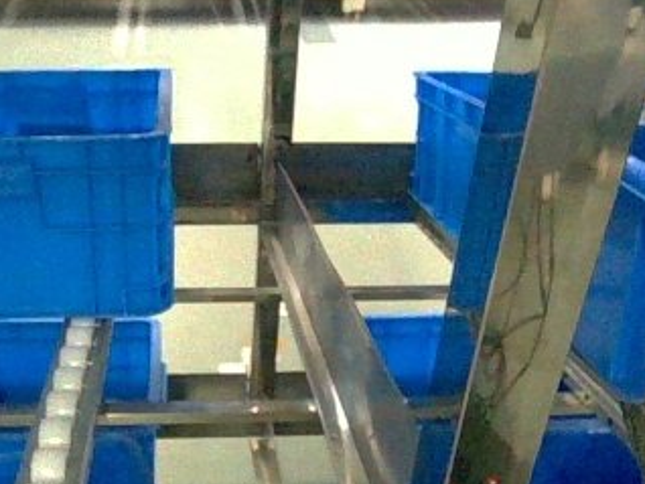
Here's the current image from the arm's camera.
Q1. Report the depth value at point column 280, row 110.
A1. 1042 mm

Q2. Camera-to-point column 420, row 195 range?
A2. 1084 mm

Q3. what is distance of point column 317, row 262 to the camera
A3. 784 mm

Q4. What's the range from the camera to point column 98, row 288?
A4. 685 mm

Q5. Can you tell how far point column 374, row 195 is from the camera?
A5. 1142 mm

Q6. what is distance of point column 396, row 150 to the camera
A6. 1126 mm

